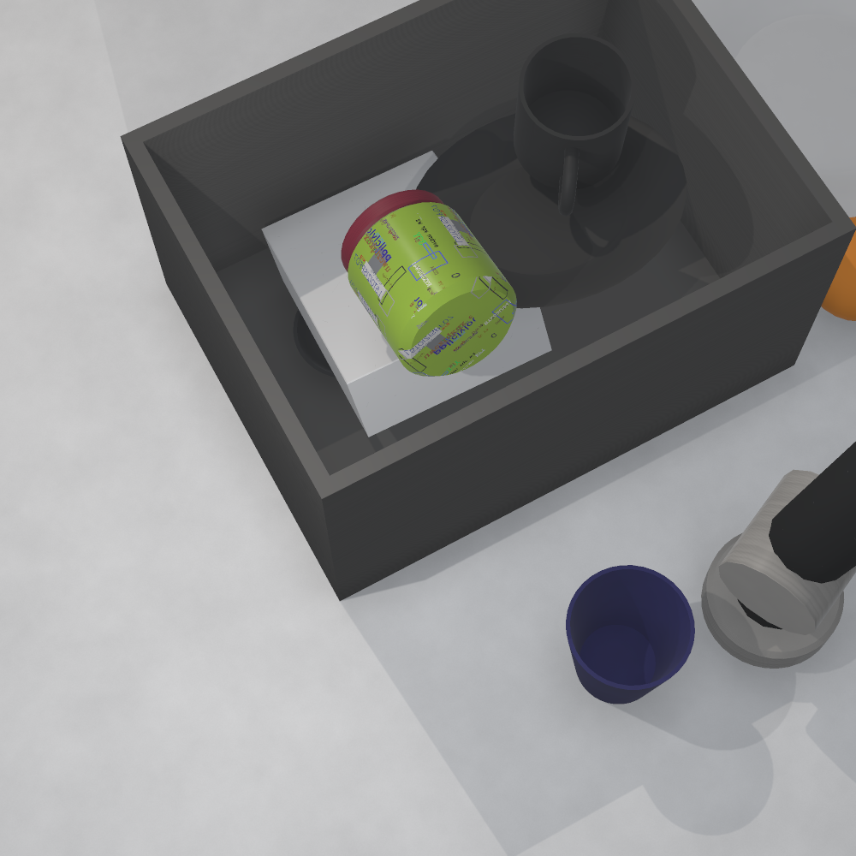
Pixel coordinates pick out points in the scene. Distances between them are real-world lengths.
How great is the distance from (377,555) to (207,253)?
0.29 m

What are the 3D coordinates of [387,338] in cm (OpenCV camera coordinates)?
(-2.7, -5.9, 115.3)

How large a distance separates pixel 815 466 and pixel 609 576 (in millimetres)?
224

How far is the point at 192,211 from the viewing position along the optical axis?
51.20 inches

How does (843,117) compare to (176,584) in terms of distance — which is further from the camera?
(843,117)

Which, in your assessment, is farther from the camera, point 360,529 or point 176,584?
point 176,584

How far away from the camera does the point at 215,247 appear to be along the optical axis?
136.4cm

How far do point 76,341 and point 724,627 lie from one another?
54.7cm

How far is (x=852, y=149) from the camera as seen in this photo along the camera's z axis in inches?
56.59

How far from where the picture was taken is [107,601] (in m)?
1.30

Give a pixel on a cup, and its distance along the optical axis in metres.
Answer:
[628,633], 1.282 metres

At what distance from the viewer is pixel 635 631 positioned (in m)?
1.28

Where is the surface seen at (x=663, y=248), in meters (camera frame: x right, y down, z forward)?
(0.189, -0.144, 1.404)

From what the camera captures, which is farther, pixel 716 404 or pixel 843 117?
pixel 843 117

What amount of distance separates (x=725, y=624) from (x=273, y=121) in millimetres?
483

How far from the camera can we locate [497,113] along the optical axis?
1408 millimetres

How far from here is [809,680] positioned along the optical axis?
1.27 metres

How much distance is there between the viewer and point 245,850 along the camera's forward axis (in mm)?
1228
